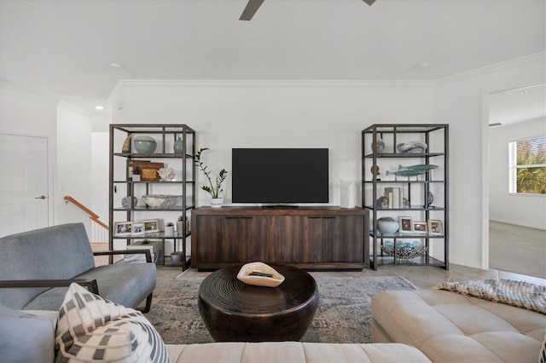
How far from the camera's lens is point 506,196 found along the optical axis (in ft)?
20.9

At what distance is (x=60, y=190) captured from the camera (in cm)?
437

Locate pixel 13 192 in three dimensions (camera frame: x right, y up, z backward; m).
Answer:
(-4.29, -0.18, -3.84)

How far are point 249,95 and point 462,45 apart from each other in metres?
2.68

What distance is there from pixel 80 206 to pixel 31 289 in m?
3.61

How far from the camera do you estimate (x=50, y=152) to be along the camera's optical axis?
421 cm

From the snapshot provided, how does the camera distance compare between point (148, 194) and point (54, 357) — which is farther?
point (148, 194)

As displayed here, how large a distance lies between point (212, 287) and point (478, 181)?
3698mm

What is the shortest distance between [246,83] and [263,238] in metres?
2.28

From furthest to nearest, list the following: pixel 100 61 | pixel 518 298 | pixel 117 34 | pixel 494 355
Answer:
1. pixel 100 61
2. pixel 117 34
3. pixel 518 298
4. pixel 494 355

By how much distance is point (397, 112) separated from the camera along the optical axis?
357cm

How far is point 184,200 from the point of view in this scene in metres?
3.09

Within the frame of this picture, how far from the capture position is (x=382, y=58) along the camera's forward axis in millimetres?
2885

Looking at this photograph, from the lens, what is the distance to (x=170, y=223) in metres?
3.32

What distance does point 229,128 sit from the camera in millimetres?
3553

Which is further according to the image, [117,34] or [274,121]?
[274,121]

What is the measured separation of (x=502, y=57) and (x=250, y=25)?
10.3 ft

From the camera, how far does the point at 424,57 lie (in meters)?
2.88

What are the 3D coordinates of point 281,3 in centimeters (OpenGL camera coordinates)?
(8, 152, -199)

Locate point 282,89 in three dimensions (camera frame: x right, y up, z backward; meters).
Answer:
(0.15, 1.40, -3.55)

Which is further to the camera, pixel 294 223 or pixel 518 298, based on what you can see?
pixel 294 223

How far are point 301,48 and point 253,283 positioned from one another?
2.51 m

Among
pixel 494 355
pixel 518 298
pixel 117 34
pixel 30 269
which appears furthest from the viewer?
pixel 117 34
